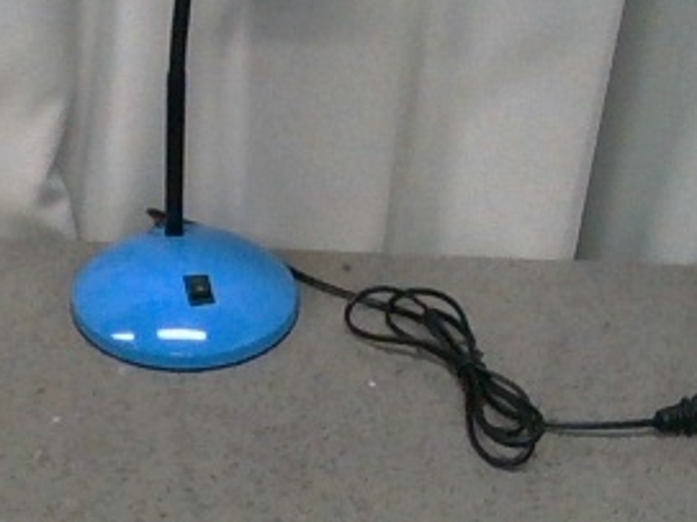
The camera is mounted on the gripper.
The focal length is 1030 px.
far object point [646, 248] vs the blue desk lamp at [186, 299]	Point [646, 248].
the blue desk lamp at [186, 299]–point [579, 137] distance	273 mm.
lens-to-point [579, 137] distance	677 mm.
